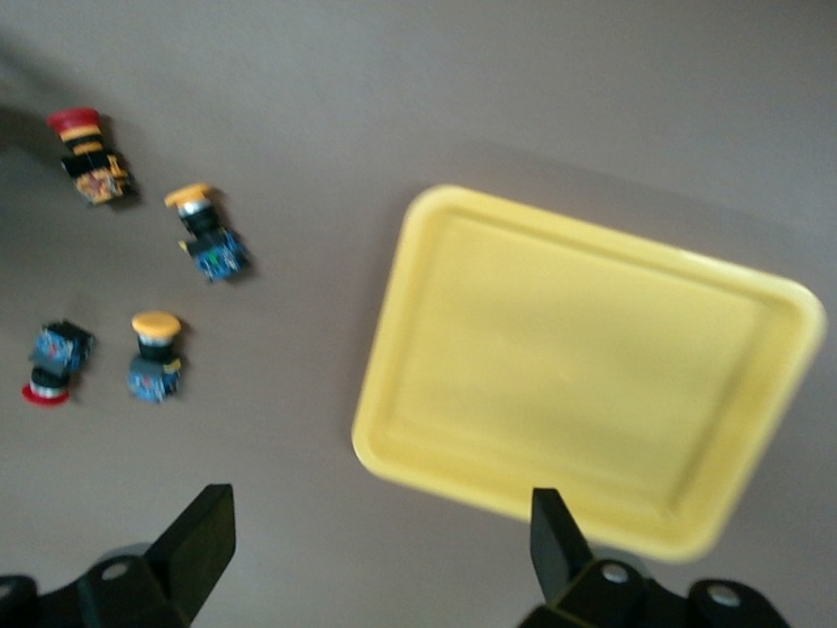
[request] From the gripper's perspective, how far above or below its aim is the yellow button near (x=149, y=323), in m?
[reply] up: 0.02
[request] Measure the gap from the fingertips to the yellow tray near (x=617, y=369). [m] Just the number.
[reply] 0.33
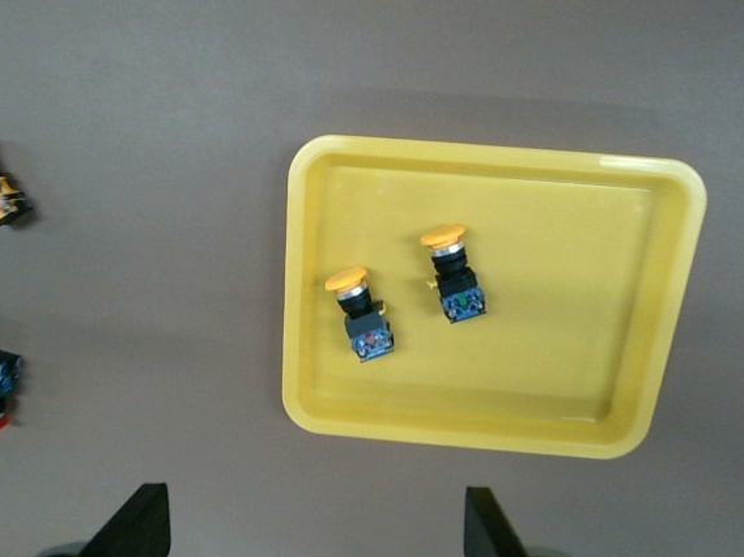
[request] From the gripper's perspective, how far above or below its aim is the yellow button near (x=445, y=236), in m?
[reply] up: 0.10
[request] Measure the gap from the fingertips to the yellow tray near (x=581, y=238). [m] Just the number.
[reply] 0.36
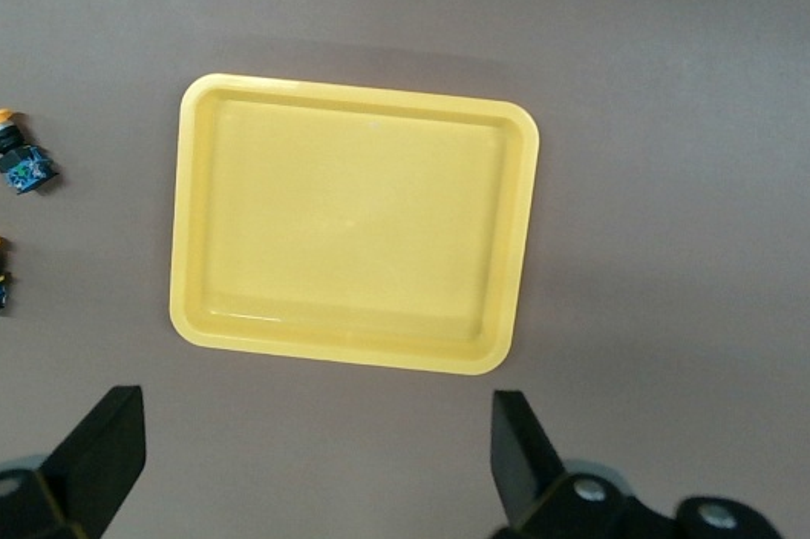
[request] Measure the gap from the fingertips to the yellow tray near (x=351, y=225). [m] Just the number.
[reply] 0.43
